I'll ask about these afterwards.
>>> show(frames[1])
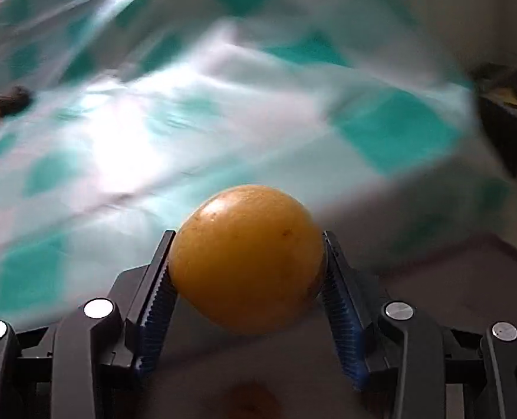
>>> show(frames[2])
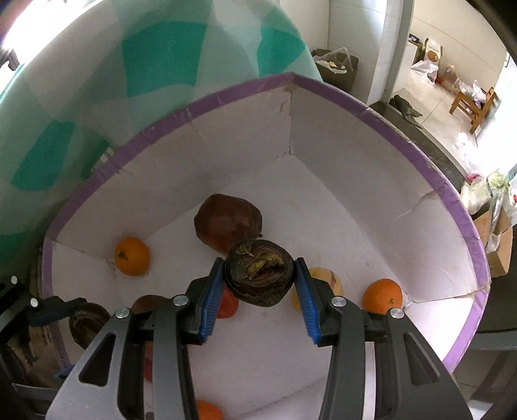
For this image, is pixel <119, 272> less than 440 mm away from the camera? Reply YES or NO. YES
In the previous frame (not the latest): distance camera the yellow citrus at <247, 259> 89 mm
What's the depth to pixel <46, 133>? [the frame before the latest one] 320 mm
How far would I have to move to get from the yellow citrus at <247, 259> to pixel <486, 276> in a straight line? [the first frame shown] 279 mm
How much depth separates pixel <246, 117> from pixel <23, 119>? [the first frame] 137 mm
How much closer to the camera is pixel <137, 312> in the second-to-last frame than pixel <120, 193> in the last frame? 71 mm
